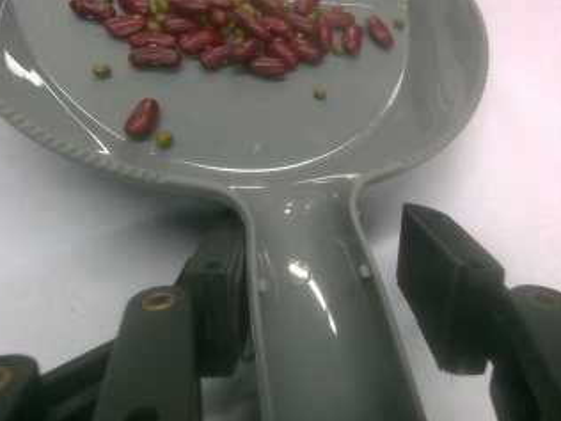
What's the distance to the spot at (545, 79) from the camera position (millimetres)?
About 178 millimetres.
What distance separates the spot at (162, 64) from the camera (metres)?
About 0.14 metres.
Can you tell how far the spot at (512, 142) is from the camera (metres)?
About 0.16 metres.
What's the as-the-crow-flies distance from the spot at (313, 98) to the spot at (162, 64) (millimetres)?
About 55 millimetres.
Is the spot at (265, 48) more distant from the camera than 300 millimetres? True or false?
False.
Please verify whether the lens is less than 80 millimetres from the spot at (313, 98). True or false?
False.
